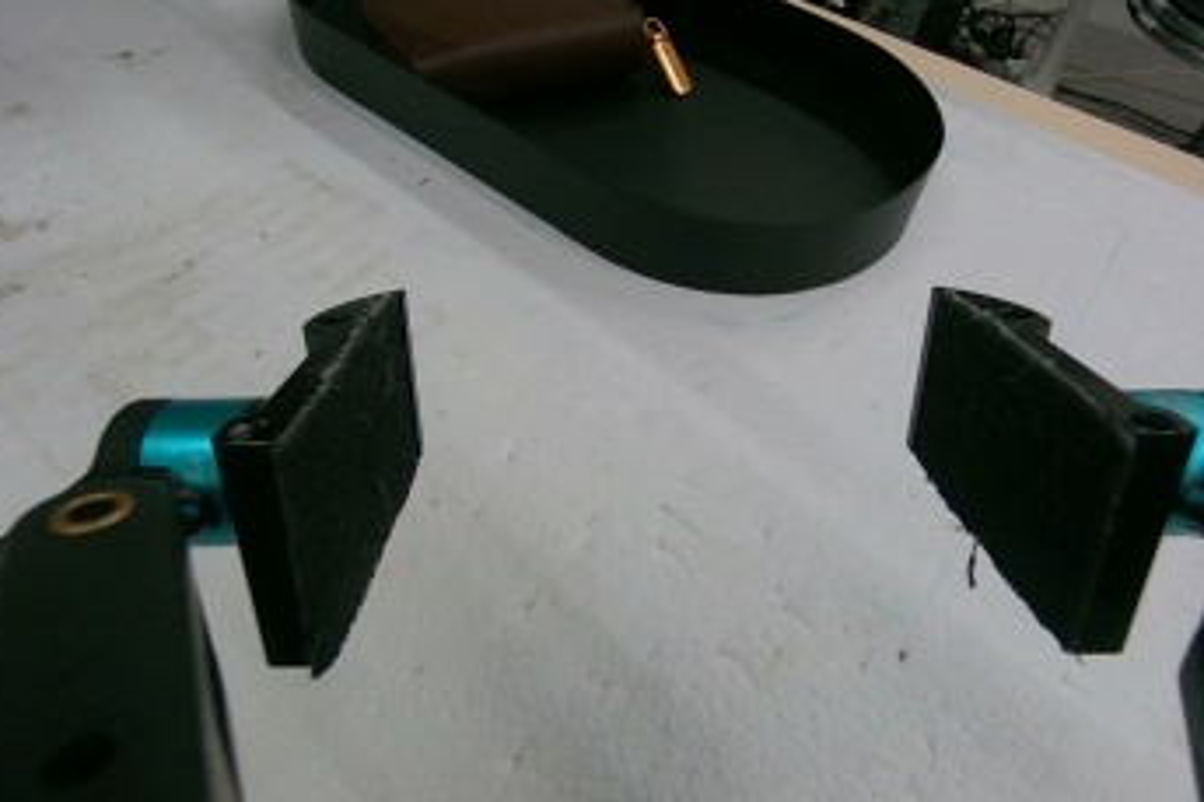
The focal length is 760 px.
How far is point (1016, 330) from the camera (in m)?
0.093
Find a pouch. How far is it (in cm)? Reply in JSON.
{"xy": [502, 19], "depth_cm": 29.6}
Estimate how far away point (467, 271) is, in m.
0.249
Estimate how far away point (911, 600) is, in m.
0.184
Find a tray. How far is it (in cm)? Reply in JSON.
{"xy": [775, 180], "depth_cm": 29.3}
